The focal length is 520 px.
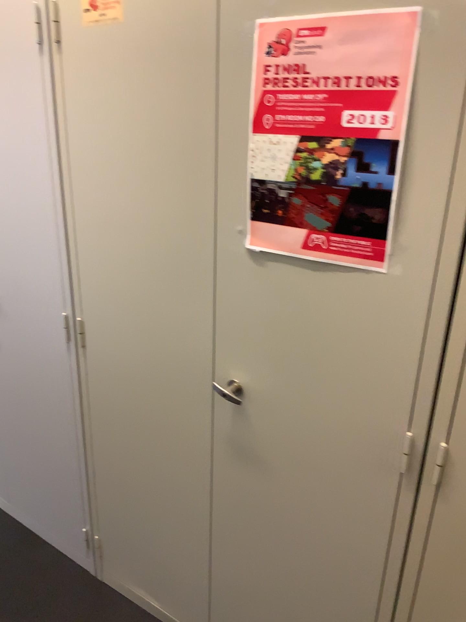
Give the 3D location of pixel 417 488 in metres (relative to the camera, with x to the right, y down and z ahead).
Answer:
(0.37, 0.36, 1.02)

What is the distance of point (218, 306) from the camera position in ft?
3.88

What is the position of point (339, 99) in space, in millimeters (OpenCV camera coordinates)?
(186, -352, 892)

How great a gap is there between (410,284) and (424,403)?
227 mm

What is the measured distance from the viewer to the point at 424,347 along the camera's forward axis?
0.93 meters

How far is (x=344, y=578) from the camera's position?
3.90ft

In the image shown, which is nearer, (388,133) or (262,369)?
(388,133)

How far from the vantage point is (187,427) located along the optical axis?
1.36 m

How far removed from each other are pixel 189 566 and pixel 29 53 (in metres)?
1.47

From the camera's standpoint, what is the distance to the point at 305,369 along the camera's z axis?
1.10m

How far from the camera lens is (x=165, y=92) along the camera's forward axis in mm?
1111

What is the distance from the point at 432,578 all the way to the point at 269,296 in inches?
26.1

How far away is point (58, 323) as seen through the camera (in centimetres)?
156

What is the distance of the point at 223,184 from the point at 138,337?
0.50 metres

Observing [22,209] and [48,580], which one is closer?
[22,209]

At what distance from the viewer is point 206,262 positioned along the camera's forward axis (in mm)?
1167

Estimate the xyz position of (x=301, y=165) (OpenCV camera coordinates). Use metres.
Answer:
(0.13, -0.26, 0.96)

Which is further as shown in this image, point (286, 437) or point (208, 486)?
point (208, 486)

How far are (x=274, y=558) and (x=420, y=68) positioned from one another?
1.14 metres

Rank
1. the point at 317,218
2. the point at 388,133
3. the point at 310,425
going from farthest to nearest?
1. the point at 310,425
2. the point at 317,218
3. the point at 388,133

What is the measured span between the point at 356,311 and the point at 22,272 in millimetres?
1062

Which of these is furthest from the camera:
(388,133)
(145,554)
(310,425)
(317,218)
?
(145,554)

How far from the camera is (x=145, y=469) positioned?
1.51 metres
